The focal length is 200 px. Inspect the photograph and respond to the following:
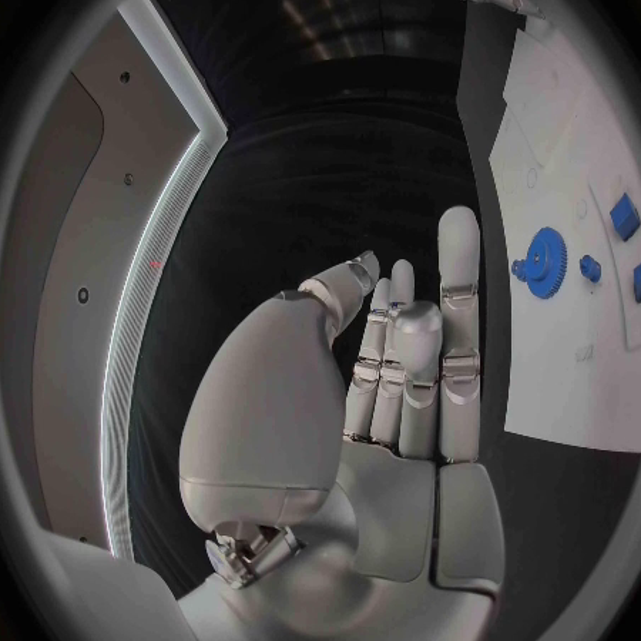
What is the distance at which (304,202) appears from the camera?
80.1 cm

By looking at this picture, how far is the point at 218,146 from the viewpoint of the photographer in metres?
1.282

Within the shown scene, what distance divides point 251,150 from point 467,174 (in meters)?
1.286

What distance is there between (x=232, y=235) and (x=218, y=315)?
0.344 m

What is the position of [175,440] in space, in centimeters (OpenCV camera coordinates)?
(-73.5, 47.3, 75.2)

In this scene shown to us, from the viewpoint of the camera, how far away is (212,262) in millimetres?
922

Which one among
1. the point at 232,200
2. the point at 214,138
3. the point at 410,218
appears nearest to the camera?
the point at 410,218

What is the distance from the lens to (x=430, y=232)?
22.97 inches

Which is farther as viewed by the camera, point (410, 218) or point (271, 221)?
point (271, 221)

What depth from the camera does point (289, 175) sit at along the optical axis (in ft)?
2.904

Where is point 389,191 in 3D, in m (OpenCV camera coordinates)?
(0.265, -0.408, 0.674)

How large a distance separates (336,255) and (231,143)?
1.418 metres

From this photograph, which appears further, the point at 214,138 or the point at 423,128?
the point at 214,138

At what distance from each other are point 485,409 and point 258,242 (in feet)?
2.967

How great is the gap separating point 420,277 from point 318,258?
36.3 cm

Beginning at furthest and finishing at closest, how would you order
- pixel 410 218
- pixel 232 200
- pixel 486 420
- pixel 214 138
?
pixel 214 138, pixel 232 200, pixel 410 218, pixel 486 420

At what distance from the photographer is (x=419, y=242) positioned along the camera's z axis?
591 millimetres

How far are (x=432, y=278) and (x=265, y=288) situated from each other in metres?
0.605

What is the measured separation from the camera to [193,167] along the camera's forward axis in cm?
116.6

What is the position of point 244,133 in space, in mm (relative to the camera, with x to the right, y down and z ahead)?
(-633, -1217, 1248)

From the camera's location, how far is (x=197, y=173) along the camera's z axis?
3.960 ft

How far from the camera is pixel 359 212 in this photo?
2.282 feet
